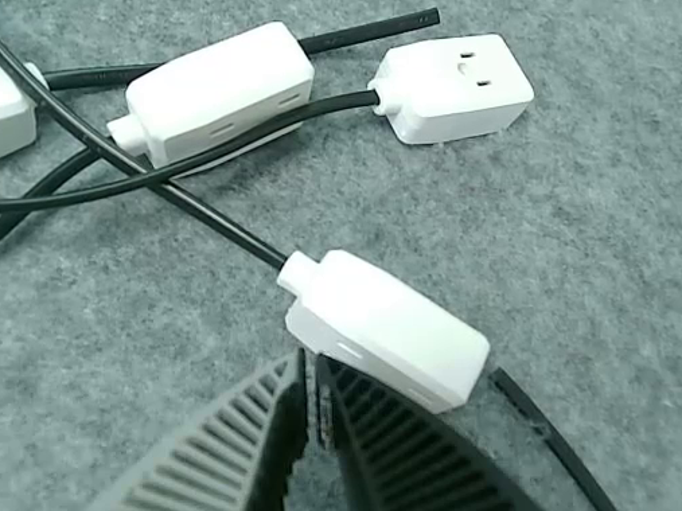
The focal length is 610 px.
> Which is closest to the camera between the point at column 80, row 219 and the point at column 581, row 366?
point at column 80, row 219
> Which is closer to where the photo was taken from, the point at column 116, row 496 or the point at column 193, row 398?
point at column 116, row 496
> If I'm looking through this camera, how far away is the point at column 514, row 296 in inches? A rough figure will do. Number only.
8
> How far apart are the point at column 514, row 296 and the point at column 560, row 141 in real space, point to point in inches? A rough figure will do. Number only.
3
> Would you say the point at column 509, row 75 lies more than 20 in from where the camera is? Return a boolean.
False
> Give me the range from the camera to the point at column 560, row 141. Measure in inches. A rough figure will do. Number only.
9
